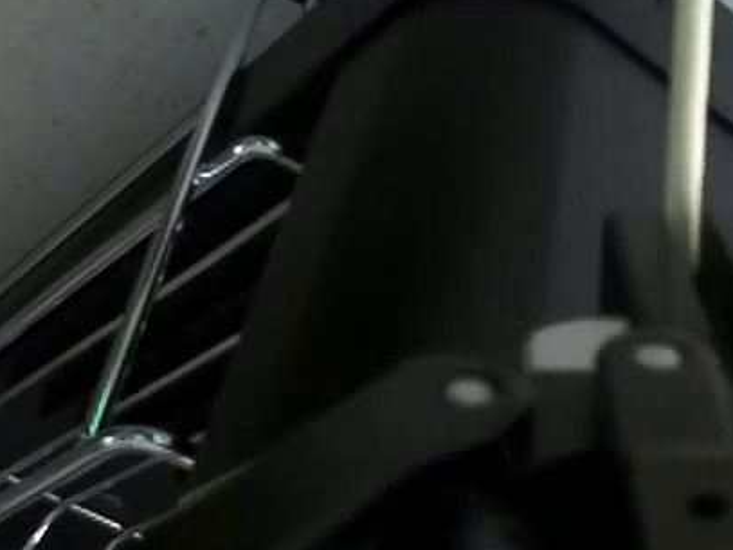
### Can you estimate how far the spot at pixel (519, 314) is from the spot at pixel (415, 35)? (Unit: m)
Roughly 0.069 meters.

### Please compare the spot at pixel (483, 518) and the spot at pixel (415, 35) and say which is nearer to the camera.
The spot at pixel (483, 518).

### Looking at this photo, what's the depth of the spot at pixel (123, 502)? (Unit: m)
Roughly 0.472 meters.

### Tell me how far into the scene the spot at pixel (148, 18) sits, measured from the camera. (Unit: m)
Roughly 0.399 meters.

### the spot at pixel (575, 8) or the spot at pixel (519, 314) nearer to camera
The spot at pixel (519, 314).

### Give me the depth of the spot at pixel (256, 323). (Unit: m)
Roughly 0.227 meters.

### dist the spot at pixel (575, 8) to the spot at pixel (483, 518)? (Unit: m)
Roughly 0.148 meters.

